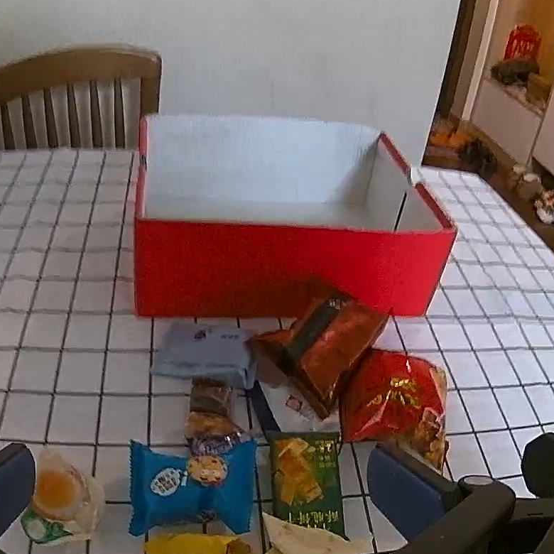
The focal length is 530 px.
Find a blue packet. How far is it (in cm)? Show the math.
Pixel: (170, 491)
Edge pixels: (129, 489), (254, 487)
Apparent span = √((254 − 129)² + (489 − 487)²) = 125 px
Actual span ≈ 8.0 cm
Distance = focal length × actual span ÷ apparent span = 530 × 8.0 ÷ 125 = 33.9 cm
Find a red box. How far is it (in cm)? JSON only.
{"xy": [205, 234], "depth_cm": 40.9}
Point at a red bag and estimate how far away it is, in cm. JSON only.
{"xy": [394, 398], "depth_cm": 35.0}
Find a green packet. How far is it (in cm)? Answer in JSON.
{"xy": [304, 462], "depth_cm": 34.9}
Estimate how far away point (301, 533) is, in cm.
30.1
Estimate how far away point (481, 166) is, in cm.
248.0
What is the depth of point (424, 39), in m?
1.201
